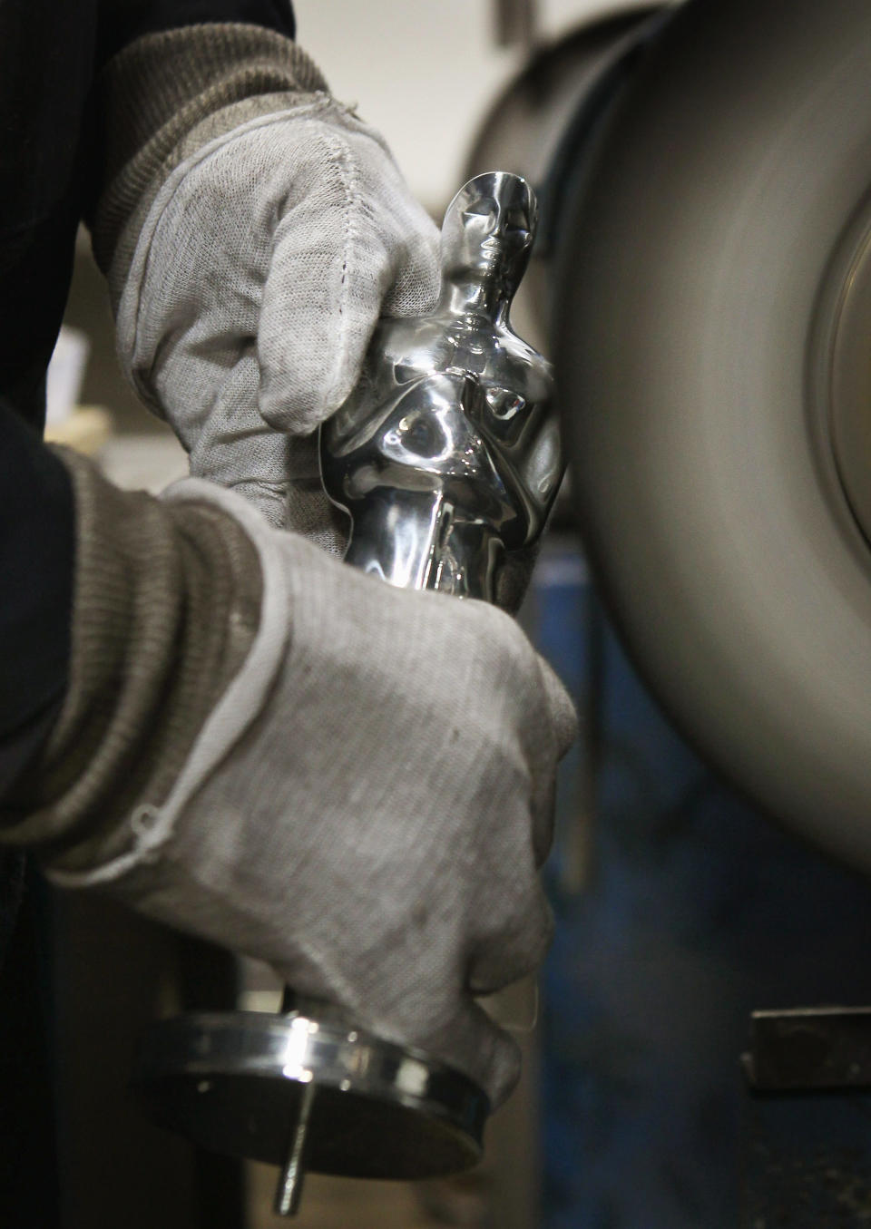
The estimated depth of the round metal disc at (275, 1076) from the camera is 15.7 inches.
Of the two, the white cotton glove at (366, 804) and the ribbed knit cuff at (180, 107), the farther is the ribbed knit cuff.
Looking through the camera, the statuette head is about 20.3 inches away.
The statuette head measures 1.1 inches across.
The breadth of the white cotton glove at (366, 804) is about 5.0 inches.
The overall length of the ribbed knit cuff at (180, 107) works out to 3.5 inches.
